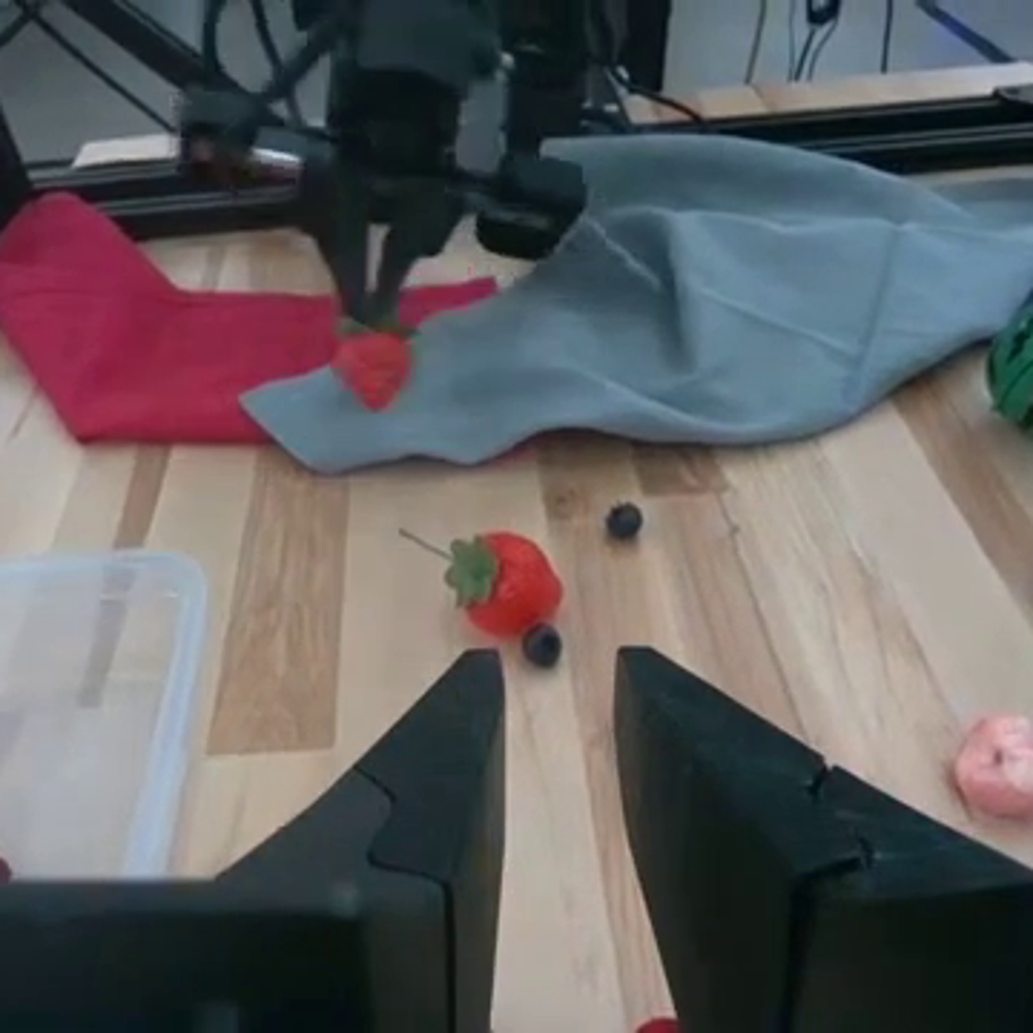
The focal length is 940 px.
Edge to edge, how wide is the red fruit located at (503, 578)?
Best guess: 0.038 meters.
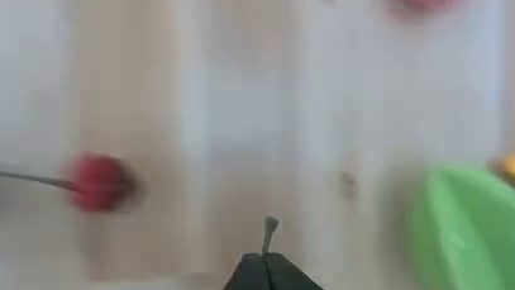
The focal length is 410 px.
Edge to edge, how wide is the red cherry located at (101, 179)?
Best guess: 0.020 meters.
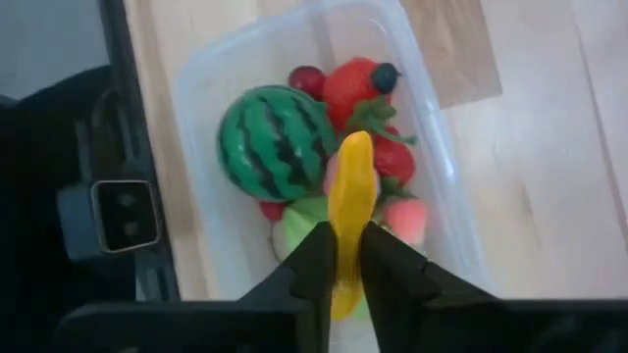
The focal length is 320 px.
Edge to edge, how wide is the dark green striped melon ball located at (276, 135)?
Best guess: 0.053 meters.
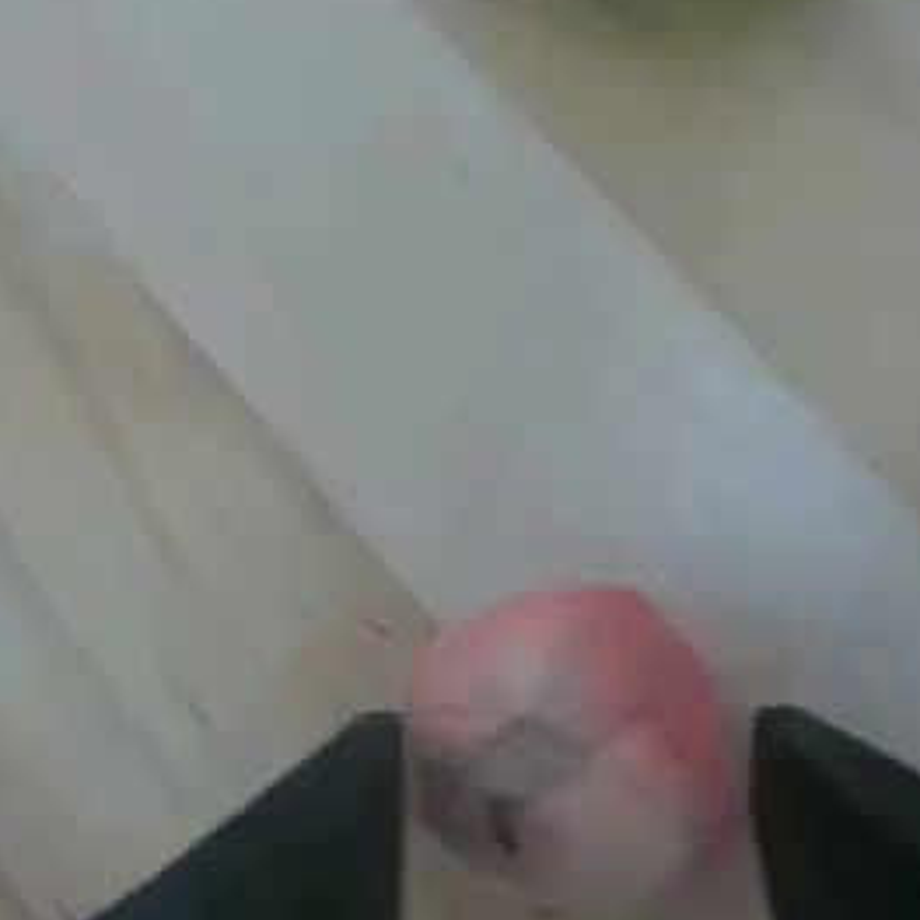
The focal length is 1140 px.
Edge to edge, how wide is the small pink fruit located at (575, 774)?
Best guess: 0.026 meters.
